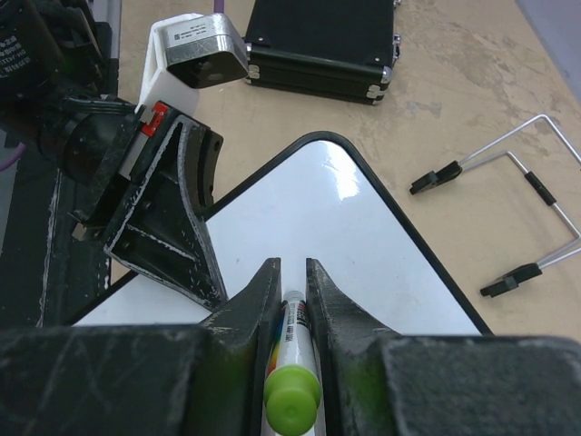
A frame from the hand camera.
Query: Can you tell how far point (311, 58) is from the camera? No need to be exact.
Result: 469 millimeters, roughly.
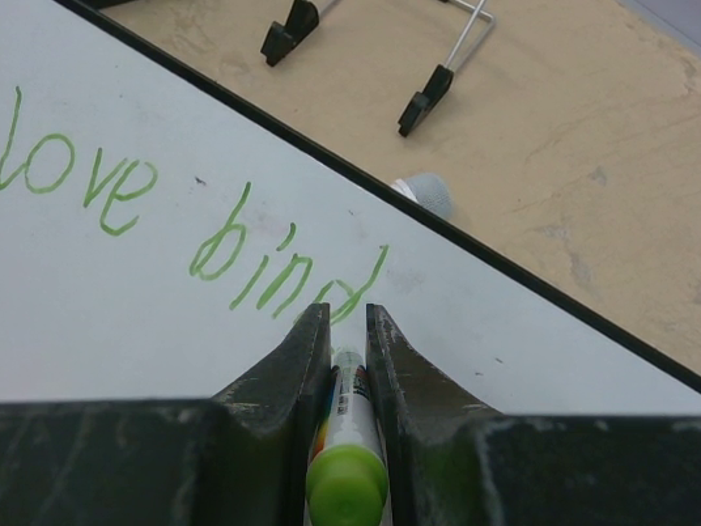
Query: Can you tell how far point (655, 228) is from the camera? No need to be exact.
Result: 413 millimeters, roughly.
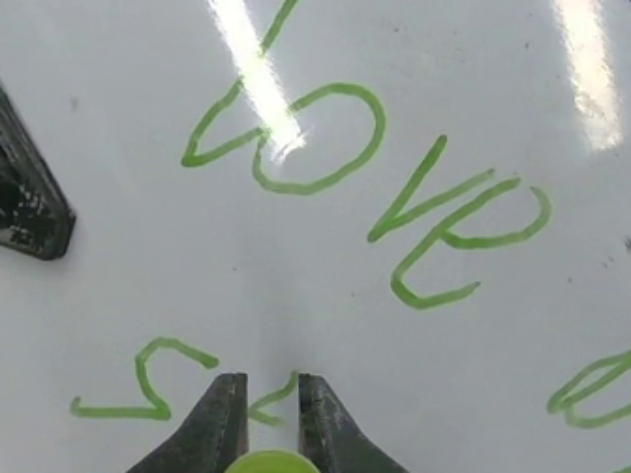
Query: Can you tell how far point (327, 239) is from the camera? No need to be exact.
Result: 177 millimeters, roughly.
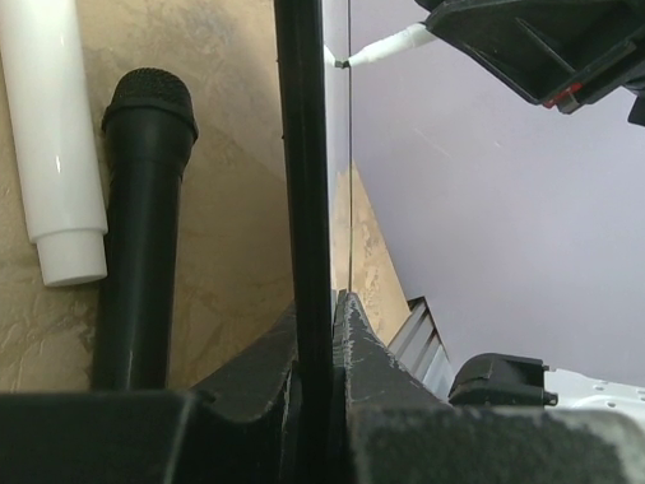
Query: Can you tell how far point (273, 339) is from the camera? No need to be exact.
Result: 105 millimeters, roughly.
